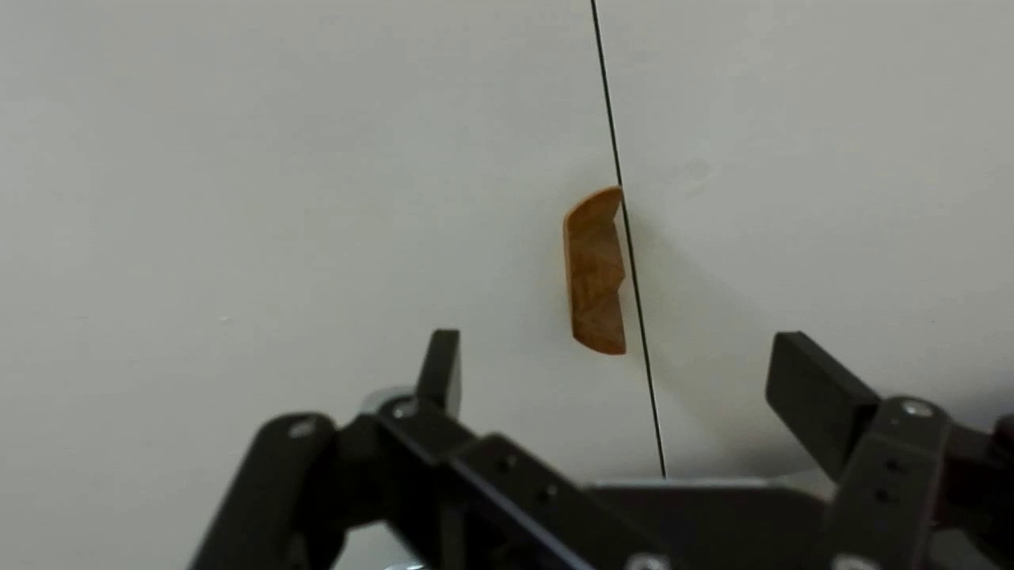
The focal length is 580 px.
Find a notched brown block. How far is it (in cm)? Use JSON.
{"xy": [592, 254], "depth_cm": 24.0}
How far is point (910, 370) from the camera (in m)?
0.29
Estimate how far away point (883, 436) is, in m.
0.10
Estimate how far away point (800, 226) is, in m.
0.26
